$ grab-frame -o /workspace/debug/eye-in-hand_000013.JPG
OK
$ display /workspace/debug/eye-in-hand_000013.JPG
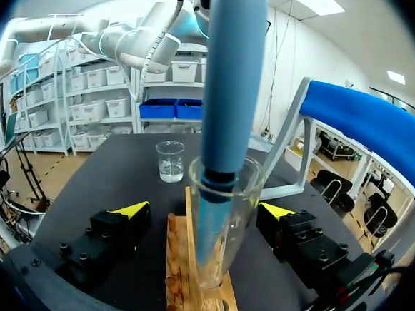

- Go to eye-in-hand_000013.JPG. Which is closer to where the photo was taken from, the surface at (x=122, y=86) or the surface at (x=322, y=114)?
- Comparing how far the surface at (x=122, y=86) and the surface at (x=322, y=114) are from the camera, the nearer is the surface at (x=322, y=114).
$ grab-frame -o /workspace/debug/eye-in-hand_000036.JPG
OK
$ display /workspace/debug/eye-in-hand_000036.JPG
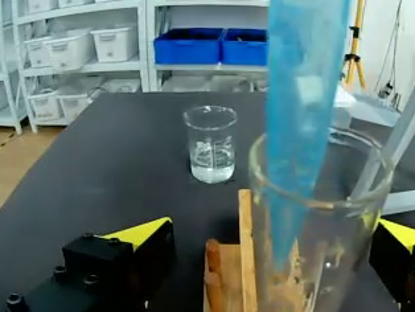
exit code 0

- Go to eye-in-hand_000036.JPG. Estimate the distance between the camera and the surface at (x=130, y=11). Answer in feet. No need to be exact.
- The z-distance from the camera to the surface at (x=130, y=11) is 6 ft.
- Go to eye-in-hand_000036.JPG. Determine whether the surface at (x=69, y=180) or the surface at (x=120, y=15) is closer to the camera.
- The surface at (x=69, y=180) and the surface at (x=120, y=15) differ in depth, and the closer of them is the surface at (x=69, y=180).
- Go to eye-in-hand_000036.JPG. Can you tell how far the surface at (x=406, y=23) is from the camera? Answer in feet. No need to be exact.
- The depth of the surface at (x=406, y=23) is 6 ft.
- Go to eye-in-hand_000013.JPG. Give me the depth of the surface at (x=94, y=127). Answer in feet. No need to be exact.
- Relative to the camera, the surface at (x=94, y=127) sits at a depth of 6 ft.
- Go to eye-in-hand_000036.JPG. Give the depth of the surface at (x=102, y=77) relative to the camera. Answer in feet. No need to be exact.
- The depth of the surface at (x=102, y=77) is 7 ft.
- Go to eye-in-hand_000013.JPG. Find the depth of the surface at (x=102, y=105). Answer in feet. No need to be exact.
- The photo places the surface at (x=102, y=105) at a depth of 5 ft.
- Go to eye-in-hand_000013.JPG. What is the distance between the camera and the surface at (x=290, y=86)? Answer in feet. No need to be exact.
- The surface at (x=290, y=86) sits 7 ft from the camera.
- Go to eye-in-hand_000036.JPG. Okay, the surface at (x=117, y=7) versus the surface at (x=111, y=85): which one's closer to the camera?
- Of the surface at (x=117, y=7) and the surface at (x=111, y=85), the shallower in depth is the surface at (x=117, y=7).
